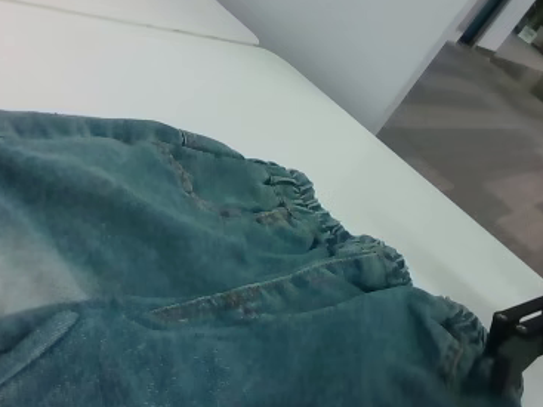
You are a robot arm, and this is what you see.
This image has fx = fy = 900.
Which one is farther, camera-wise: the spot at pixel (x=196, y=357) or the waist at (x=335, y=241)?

The waist at (x=335, y=241).

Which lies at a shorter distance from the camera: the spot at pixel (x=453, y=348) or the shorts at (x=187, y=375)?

The shorts at (x=187, y=375).

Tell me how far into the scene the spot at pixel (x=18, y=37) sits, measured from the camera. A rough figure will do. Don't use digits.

Fifty-nine centimetres.

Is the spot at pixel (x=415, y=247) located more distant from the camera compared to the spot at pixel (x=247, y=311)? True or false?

True.

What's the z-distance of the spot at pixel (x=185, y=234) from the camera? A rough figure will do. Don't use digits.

Forty-six centimetres.

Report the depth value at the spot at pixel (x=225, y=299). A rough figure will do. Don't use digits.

Forty-two centimetres.

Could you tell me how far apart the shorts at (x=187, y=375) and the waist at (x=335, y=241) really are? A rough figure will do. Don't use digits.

Twenty-two centimetres.

